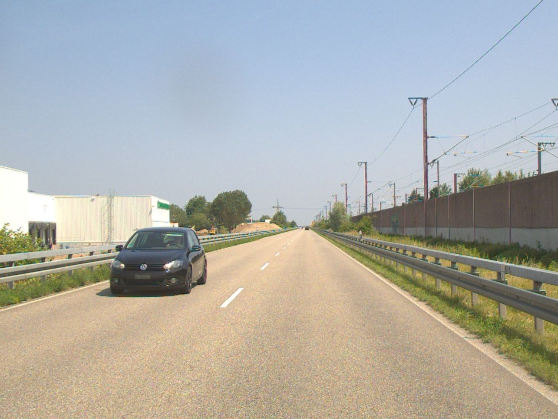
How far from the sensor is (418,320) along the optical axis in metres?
11.6

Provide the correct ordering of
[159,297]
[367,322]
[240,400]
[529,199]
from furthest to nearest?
[529,199] > [159,297] > [367,322] > [240,400]

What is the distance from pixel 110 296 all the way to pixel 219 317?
473cm

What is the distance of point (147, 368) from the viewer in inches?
298

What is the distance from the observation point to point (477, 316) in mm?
11179

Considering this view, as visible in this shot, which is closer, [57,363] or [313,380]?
[313,380]

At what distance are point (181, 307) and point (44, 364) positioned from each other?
5371mm

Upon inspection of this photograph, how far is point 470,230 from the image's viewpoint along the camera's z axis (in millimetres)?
43193

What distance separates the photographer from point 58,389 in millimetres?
6639

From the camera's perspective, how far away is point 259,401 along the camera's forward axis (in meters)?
6.30

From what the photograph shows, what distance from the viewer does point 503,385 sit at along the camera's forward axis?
6782 mm

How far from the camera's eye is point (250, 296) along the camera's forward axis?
15308mm

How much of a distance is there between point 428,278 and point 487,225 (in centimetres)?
2036

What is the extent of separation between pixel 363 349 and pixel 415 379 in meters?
1.75

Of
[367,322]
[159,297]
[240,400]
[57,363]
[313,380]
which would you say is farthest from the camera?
[159,297]

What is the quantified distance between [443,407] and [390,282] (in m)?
13.4

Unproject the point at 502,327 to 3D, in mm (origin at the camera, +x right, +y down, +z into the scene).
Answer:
(3162, 1590, 9742)

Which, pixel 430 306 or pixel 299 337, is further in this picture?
pixel 430 306

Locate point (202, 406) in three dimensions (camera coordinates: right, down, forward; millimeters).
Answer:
(-659, 1621, 6082)

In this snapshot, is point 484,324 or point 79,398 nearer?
point 79,398

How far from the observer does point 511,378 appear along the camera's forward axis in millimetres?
7102

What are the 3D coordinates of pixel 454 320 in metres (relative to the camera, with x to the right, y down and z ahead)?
(2.91, 1.76, 11.44)

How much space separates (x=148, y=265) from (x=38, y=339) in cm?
697
